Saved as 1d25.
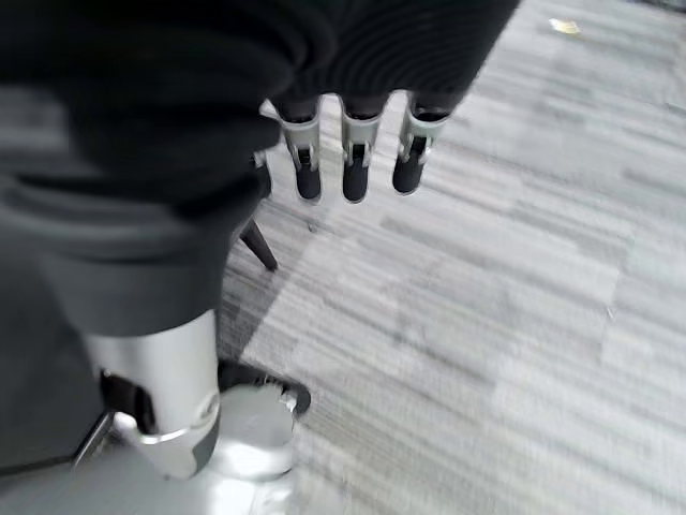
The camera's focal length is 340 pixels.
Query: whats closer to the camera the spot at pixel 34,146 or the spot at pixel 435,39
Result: spot at pixel 34,146
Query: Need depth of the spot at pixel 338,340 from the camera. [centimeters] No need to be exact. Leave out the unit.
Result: 63
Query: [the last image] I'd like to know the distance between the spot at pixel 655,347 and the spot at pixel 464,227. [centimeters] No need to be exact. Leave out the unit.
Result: 36
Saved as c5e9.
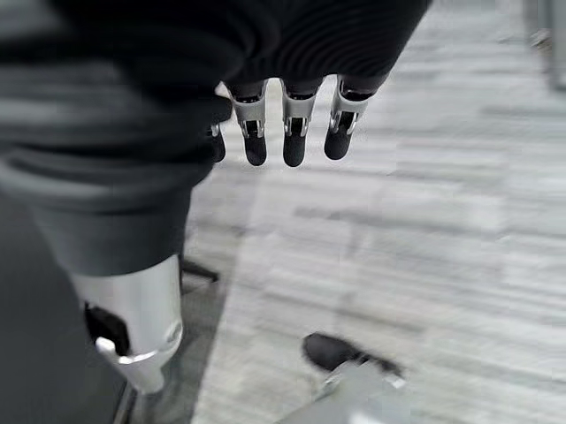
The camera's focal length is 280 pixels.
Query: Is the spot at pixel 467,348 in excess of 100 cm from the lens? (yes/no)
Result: No.
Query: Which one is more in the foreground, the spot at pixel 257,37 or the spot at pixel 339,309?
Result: spot at pixel 257,37
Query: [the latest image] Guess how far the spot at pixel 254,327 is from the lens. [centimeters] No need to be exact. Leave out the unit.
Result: 63
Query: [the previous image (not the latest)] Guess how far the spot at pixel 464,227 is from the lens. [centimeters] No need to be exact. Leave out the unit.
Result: 68
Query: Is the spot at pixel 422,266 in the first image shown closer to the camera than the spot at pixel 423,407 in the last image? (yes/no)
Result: No.
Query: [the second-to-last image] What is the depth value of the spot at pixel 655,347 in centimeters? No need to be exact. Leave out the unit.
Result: 55
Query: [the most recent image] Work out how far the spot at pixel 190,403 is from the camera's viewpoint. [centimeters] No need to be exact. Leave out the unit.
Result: 61
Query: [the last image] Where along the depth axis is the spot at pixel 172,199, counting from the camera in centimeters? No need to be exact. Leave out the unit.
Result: 7
